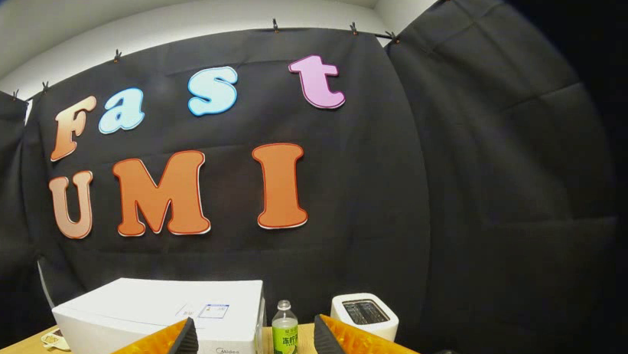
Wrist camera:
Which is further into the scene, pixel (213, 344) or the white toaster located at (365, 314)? the white toaster located at (365, 314)
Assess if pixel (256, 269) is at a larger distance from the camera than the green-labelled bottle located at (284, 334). yes
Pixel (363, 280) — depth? 0.799 metres
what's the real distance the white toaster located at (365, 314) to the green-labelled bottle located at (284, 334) 0.193 metres
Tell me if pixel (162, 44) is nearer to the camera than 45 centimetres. no
